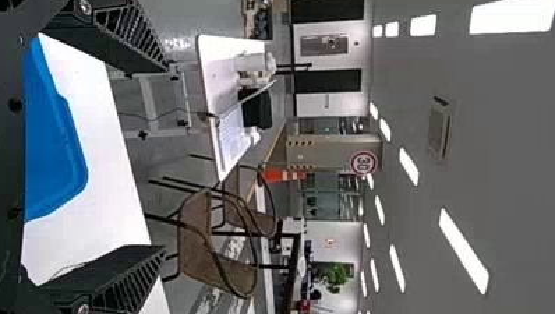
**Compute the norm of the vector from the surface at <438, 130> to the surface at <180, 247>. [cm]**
roughly 382 cm

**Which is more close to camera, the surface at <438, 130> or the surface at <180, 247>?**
Looks like the surface at <180, 247>.

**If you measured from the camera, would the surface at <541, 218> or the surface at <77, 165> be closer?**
Going with the surface at <77, 165>.

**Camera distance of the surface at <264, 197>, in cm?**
I'd estimate 556 cm.

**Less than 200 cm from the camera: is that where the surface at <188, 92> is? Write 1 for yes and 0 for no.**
0

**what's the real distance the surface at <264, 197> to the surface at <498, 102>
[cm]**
Roughly 382 cm.

